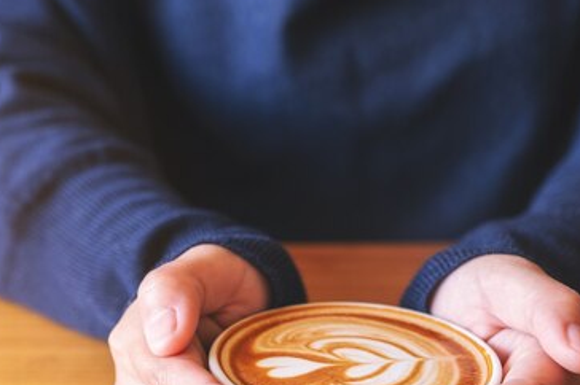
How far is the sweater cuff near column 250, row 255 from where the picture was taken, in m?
Looking through the camera, the sweater cuff near column 250, row 255 is about 0.681 m away.
